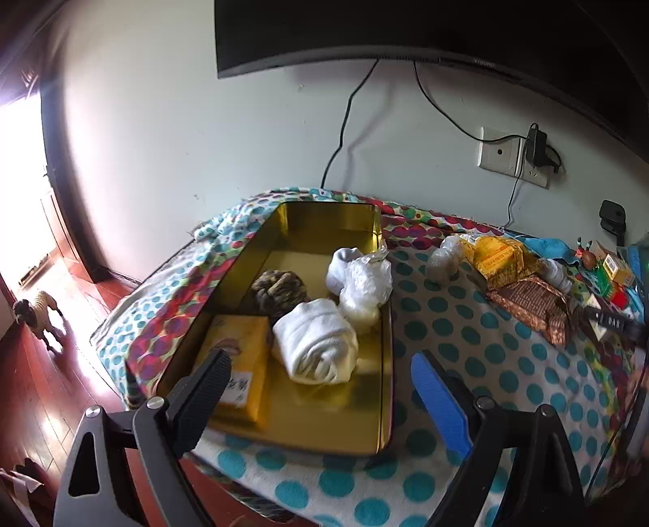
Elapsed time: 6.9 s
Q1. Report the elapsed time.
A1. 6.9 s

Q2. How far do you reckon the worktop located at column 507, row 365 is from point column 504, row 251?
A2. 5.9in

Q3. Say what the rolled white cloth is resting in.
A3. The gold tray

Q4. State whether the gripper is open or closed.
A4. Open

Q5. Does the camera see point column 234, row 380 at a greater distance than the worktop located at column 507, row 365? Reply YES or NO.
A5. NO

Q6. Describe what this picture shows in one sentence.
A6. Two dark gripper arms reach toward a table with a patterned, polka-dotted cloth, where a gold tray and assorted small items sit below a wall-mounted screen, with a dog on the wooden floor to the left.

